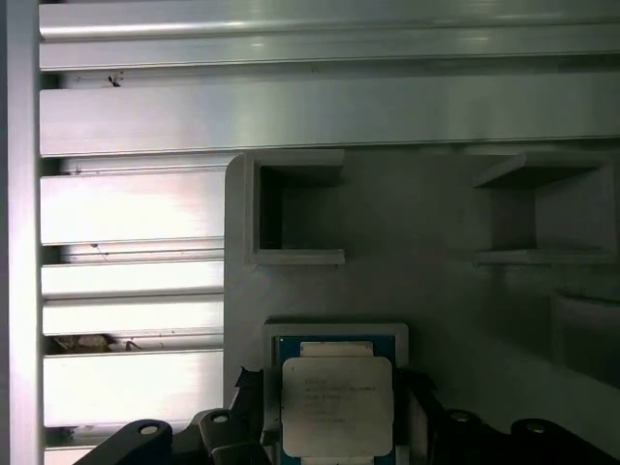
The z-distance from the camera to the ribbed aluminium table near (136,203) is 171 mm.
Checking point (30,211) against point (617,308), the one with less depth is point (617,308).
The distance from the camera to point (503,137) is 173 mm.
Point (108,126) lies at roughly 172 mm from the camera.
